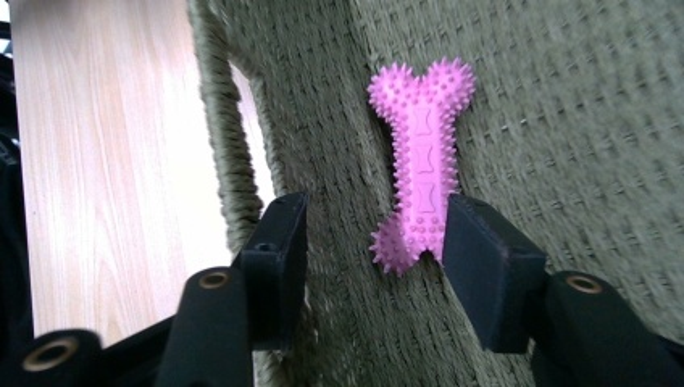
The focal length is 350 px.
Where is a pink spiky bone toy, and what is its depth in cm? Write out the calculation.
Position in the image: (418, 104)
Edge pixels: (420, 78), (424, 251)
Apparent size = √((424 − 420)² + (251 − 78)²) = 173 px
Physical size ≈ 9.4 cm
Depth = focal length × physical size / apparent size = 350 × 9.4 / 173 = 19.0 cm
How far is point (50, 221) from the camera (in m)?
0.279
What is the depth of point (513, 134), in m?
0.202
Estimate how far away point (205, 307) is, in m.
0.060
